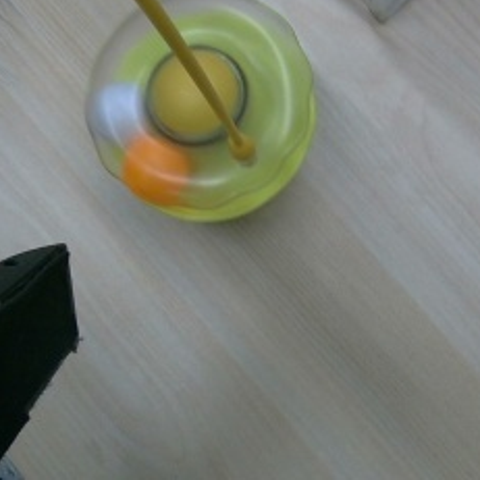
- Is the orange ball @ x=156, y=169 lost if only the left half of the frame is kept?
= no
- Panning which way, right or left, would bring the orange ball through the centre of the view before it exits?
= left
